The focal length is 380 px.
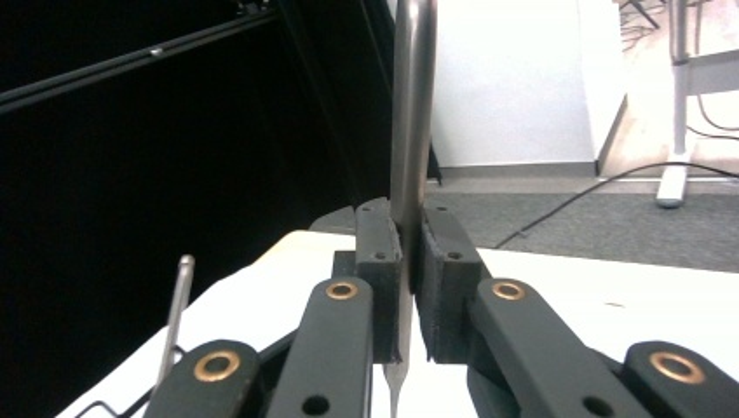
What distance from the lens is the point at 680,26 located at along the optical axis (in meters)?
1.286

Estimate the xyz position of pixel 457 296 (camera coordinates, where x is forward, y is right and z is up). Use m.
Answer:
(0.079, 0.019, -0.019)

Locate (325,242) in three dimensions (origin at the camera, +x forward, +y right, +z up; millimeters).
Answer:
(660, -76, -60)

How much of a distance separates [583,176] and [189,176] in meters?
1.600

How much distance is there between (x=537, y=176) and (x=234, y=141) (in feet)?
4.456

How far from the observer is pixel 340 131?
158.6cm

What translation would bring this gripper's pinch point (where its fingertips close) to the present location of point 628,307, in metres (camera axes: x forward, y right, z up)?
(0.233, 0.229, -0.084)

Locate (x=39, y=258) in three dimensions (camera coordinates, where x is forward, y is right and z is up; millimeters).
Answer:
(1001, -877, -134)

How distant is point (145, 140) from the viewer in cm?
117.3

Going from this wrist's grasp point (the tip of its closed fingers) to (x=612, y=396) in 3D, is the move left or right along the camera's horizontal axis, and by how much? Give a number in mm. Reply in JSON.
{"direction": "right", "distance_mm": 23}

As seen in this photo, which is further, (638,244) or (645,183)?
(645,183)

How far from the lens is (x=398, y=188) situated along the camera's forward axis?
3.66 inches

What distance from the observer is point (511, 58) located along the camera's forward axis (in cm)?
159.7

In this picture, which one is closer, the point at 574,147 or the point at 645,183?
the point at 645,183

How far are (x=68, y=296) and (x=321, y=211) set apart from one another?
3.204 feet

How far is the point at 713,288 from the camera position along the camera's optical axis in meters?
0.332

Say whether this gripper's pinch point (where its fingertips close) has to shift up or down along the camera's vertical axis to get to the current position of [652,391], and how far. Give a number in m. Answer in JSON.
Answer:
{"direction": "down", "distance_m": 0.018}

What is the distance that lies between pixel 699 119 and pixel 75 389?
8.398 feet

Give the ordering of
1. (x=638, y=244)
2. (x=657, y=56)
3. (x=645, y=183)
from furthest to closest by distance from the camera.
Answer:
1. (x=657, y=56)
2. (x=645, y=183)
3. (x=638, y=244)

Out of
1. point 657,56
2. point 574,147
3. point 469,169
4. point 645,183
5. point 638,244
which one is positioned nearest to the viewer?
point 638,244

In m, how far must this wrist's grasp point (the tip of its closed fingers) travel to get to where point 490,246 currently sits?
1.472

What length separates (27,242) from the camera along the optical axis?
0.980 m

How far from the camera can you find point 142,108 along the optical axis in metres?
1.157

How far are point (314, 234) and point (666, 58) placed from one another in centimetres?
290.0

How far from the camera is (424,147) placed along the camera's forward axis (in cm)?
8.9

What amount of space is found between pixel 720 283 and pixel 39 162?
135.7cm

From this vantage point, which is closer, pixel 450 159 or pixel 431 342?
pixel 431 342
